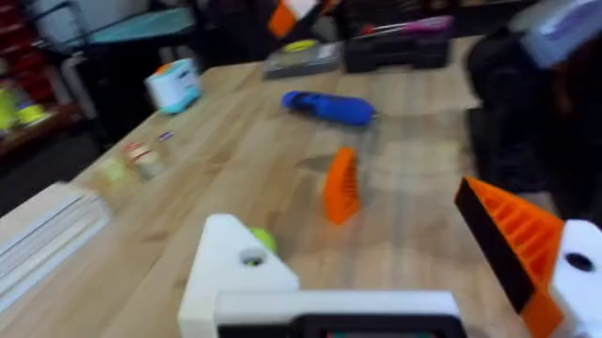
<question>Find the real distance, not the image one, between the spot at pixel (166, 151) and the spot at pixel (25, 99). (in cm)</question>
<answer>125.1 cm</answer>
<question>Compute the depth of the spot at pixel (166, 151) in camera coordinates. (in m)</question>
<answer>0.672 m</answer>
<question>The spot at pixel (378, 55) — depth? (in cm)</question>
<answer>76.2 cm</answer>
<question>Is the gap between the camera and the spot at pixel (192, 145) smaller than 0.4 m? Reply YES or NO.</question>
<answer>NO</answer>
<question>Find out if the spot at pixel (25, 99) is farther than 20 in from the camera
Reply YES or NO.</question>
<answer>YES</answer>
